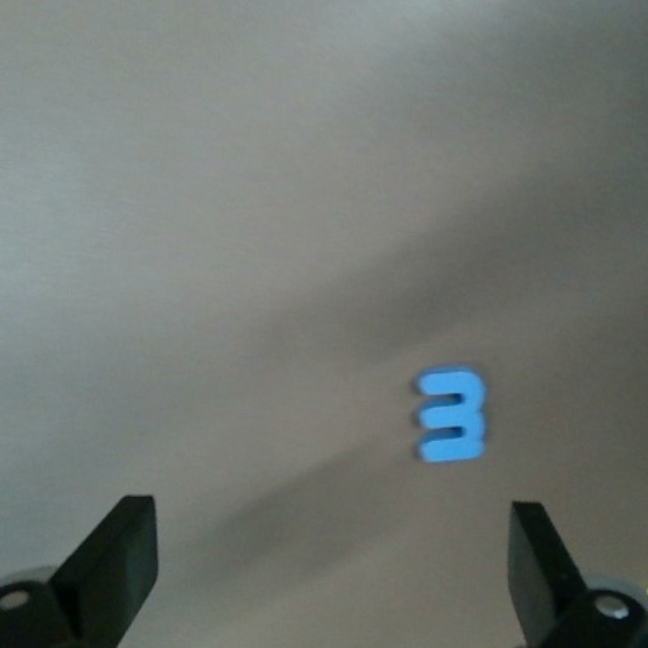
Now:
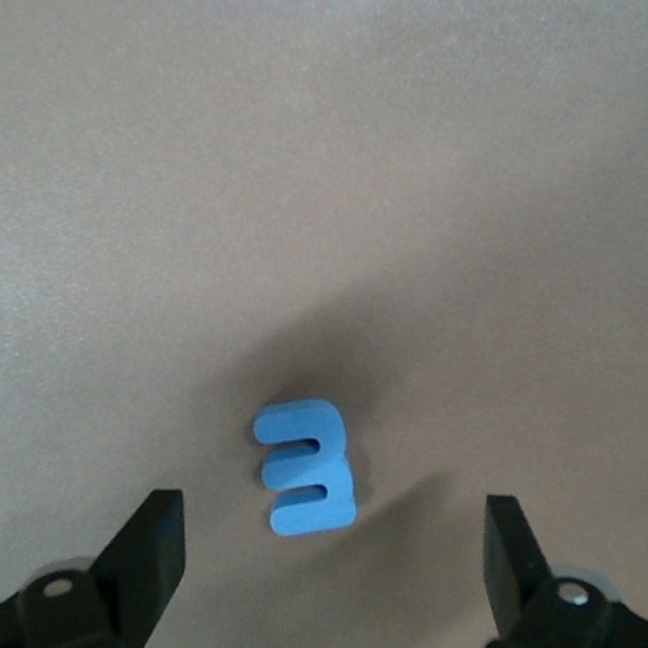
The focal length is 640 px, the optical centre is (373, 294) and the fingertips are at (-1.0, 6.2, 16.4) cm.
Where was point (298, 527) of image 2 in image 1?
[443, 455]
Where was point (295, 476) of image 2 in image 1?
[444, 419]
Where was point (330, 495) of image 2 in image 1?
[467, 434]
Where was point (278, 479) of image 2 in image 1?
[432, 420]
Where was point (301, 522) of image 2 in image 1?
[446, 452]
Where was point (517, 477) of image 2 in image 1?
[588, 434]
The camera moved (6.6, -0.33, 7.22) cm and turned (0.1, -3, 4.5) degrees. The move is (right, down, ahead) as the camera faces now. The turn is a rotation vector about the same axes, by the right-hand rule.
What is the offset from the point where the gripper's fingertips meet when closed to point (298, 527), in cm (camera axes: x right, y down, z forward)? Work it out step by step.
Match in image 1: (443, 455)
Lens distortion: small
With the camera's turn undone = (443, 455) rotated by (-0.1, 3, -4.5) degrees = (490, 450)
Disparity in x = 490 - 298 = 192 px
Pixels from centre = 490 - 373 = 117 px
Depth = (focal length · move right - pixels from centre · move ahead) / disparity = (640 · 6.6 - 117 · 7.22) / 192 = (4224 - 844.74) / 192 = 3379.26 / 192 = 17.6 cm
Right of the camera = (x - centre x) · depth / focal length = (298 - 373) · 17.6 / 640 = -2.1 cm
Down from the camera = (y - centre y) · depth / focal length = (527 - 294) · 17.6 / 640 = 6.4 cm
Offset = (right, down, depth) - fingertips = (-2.1, 6.4, 17.6) - (-1.0, 6.2, 16.4) = (-1.1, 0.2, 1.2) cm
Between the fingers? maybe
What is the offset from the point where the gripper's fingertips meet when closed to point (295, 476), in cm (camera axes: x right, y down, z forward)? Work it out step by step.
Match in image 1: (444, 419)
Lens distortion: small
With the camera's turn undone = (444, 419) rotated by (-0.1, 3, -4.5) degrees = (488, 414)
Disparity in x = 488 - 295 = 193 px
Pixels from centre = 488 - 373 = 115 px
Depth = (focal length · move right - pixels from centre · move ahead) / disparity = (640 · 6.6 - 115 · 7.22) / 193 = (4224 - 830.3) / 193 = 3393.7 / 193 = 17.6 cm
Right of the camera = (x - centre x) · depth / focal length = (295 - 373) · 17.6 / 640 = -2.1 cm
Down from the camera = (y - centre y) · depth / focal length = (476 - 294) · 17.6 / 640 = 5.0 cm
Offset = (right, down, depth) - fingertips = (-2.1, 5.0, 17.6) - (-1.0, 6.2, 16.4) = (-1.1, -1.2, 1.2) cm
Between the fingers? maybe
